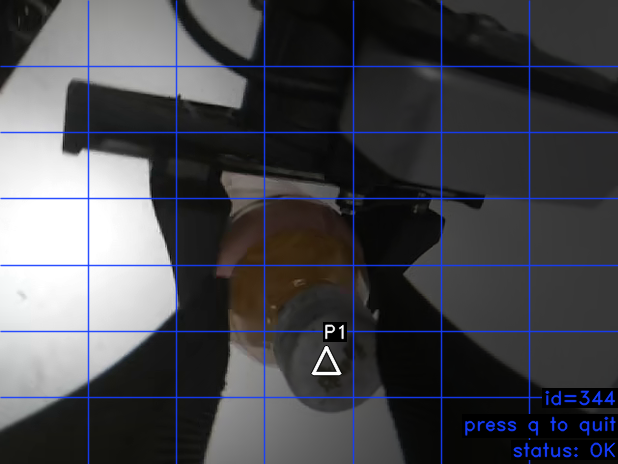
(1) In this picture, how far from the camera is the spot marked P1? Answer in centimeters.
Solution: 12 cm
